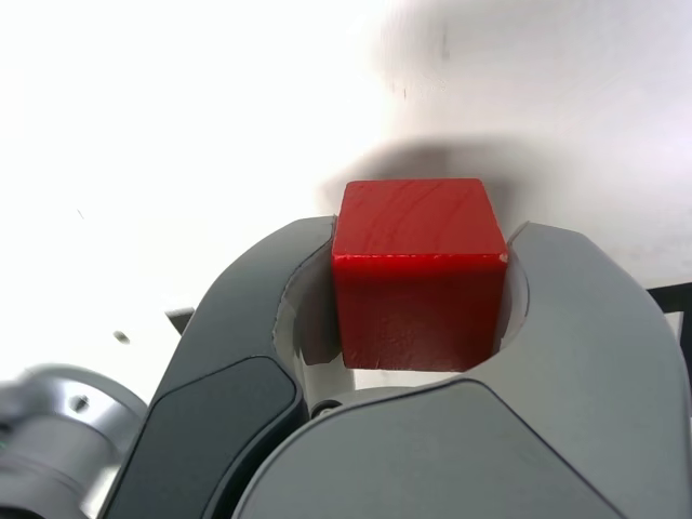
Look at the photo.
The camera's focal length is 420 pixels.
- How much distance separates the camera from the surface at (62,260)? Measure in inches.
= 9
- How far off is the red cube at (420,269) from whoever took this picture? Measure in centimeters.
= 10
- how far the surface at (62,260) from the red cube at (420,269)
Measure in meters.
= 0.22
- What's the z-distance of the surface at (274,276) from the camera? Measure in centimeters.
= 10
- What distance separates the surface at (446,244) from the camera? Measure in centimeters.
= 10
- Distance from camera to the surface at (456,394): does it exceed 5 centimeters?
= yes
